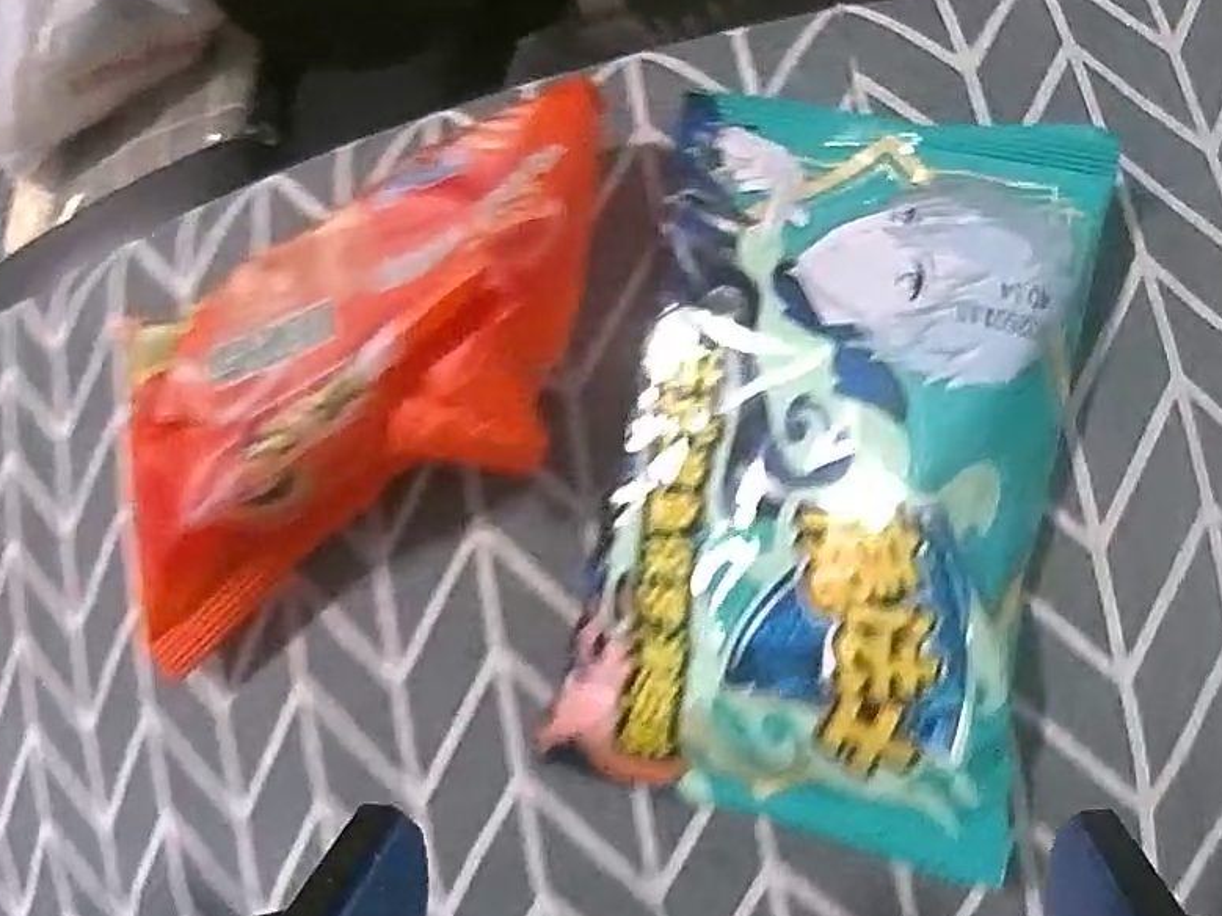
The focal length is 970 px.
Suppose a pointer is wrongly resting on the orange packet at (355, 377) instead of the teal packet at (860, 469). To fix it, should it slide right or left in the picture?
right

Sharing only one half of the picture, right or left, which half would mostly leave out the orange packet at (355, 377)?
right

